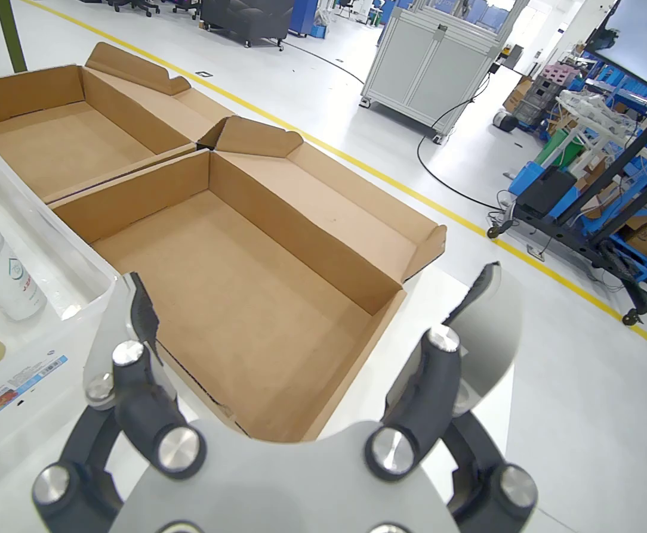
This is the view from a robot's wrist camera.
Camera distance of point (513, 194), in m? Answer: 2.422 m
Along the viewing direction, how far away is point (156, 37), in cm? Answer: 252.3 cm
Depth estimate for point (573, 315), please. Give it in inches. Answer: 64.2 in
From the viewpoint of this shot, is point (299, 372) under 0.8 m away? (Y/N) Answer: Y
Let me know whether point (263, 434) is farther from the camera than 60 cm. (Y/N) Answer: N
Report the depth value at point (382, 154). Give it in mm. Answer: 2211 mm
